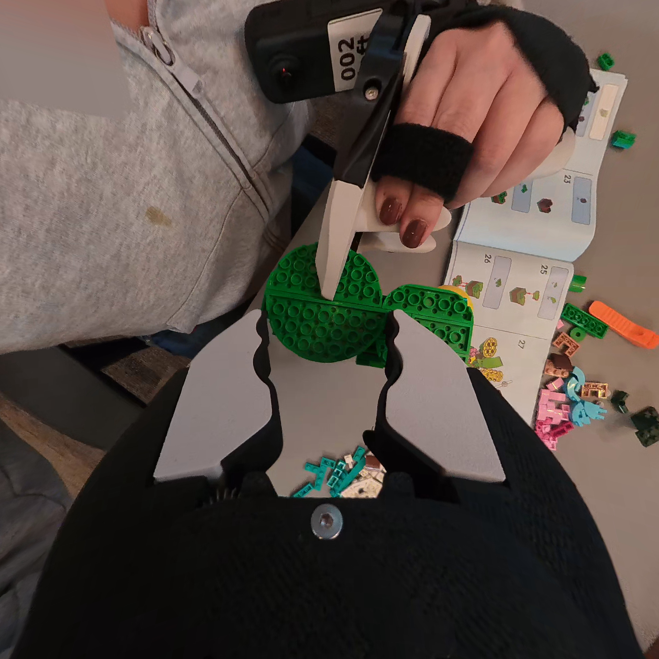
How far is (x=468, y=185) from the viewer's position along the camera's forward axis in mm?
140

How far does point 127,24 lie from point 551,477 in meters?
0.264

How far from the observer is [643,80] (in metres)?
0.277

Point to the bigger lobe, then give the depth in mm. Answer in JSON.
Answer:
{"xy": [321, 321], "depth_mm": 143}

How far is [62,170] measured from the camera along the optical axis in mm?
152

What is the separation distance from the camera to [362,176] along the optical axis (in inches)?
4.93

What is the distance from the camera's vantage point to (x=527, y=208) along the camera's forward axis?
10.89 inches

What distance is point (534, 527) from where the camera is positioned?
52mm

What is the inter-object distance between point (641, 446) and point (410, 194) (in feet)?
1.266

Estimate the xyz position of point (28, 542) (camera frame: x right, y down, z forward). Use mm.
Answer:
(-202, 143, 186)

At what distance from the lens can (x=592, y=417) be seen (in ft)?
0.948

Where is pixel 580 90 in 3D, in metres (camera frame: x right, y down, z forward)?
(0.112, -0.106, 0.123)

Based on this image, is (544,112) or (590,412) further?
(590,412)

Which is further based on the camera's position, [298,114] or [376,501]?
[298,114]

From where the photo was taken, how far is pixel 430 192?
126 millimetres

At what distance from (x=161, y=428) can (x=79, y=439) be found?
1.332 ft

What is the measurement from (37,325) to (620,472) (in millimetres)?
542

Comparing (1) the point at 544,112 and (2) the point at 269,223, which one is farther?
(2) the point at 269,223
